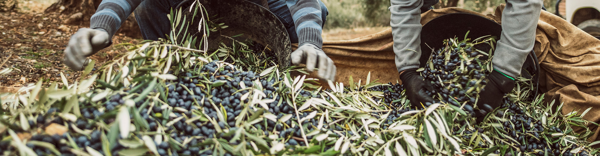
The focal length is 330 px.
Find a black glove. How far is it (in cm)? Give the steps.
Location: (493, 93)
Edges: (477, 120), (505, 75)
Apparent size = √((505 − 477)² + (120 − 75)²) = 53 px
Actual size ≈ 19.3 cm
Depth = focal length × actual size / apparent size = 330 × 19.3 / 53 = 120.2 cm
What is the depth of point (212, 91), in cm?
94.1
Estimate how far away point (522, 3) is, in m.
1.130
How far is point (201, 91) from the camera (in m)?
0.950
